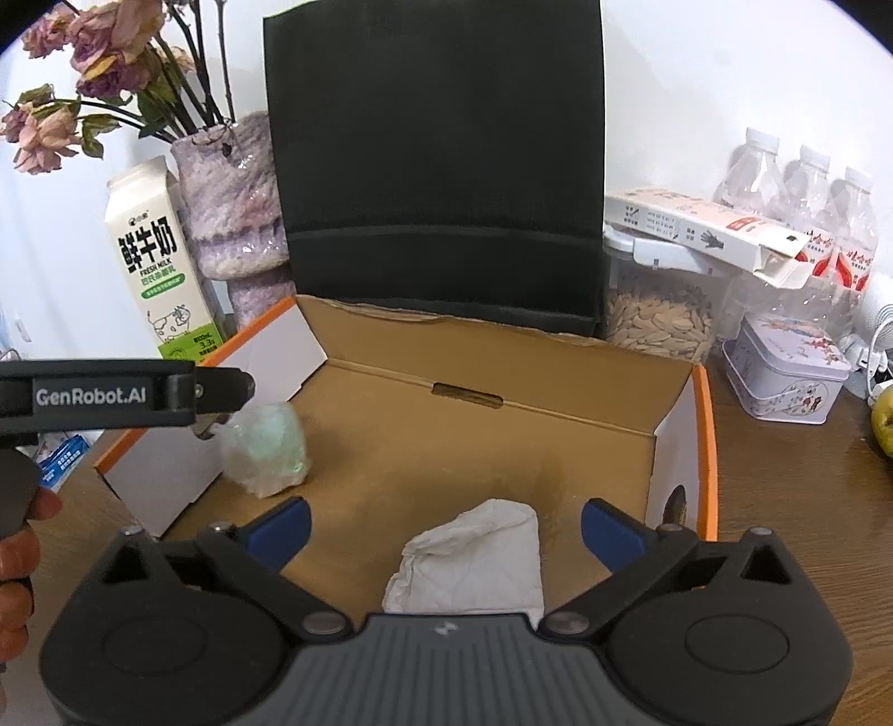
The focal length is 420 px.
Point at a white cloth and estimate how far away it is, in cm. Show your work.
Position in the image: (479, 563)
Endpoints: (402, 551), (540, 566)
Apparent size = sqrt((540 - 402)^2 + (566 - 551)^2) = 139 px
Physical size: about 7.2 cm
Distance from the camera = focal length * physical size / apparent size = 420 * 7.2 / 139 = 21.8 cm
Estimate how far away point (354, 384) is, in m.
0.346
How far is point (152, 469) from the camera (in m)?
0.226
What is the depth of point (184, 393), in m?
0.118
